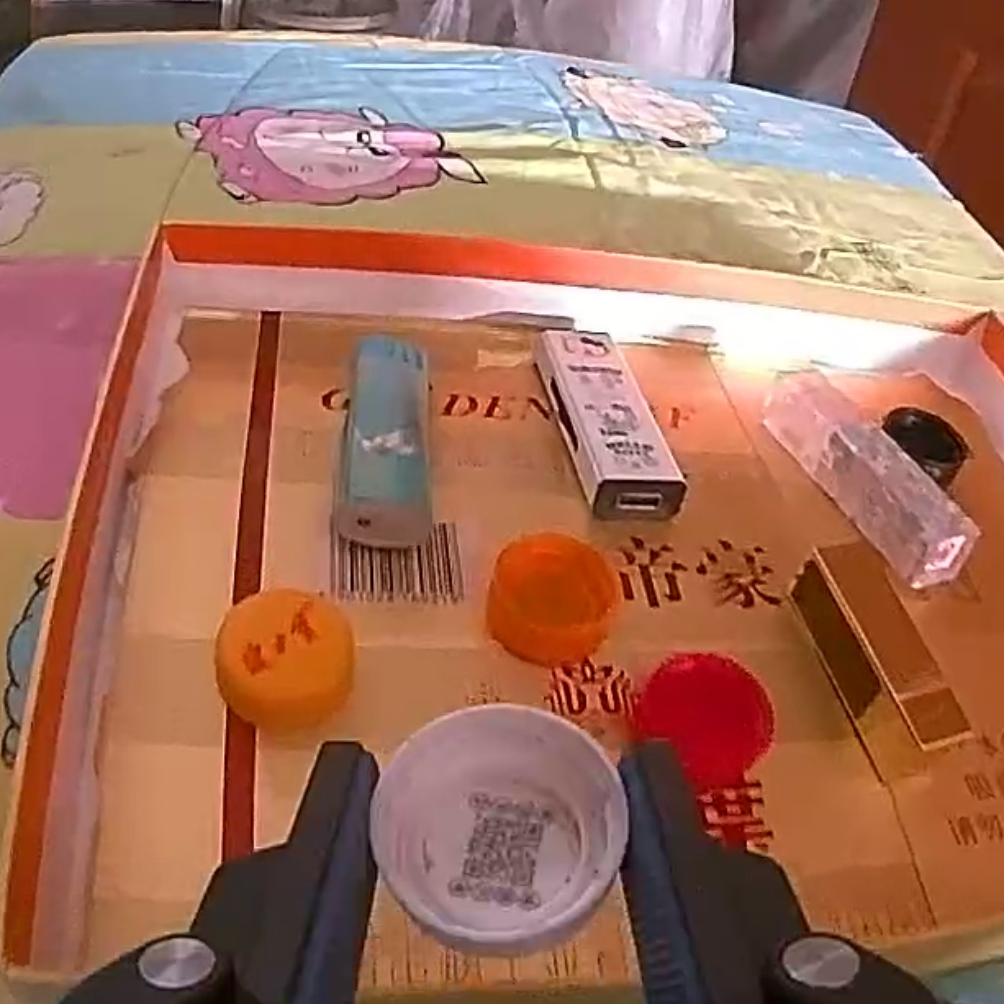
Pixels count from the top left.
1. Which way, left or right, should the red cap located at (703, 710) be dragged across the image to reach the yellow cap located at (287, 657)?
left
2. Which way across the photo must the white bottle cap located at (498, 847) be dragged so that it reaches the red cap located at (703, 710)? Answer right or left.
right
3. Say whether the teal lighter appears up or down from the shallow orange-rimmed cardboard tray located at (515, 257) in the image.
down
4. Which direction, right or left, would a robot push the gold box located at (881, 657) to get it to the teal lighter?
left
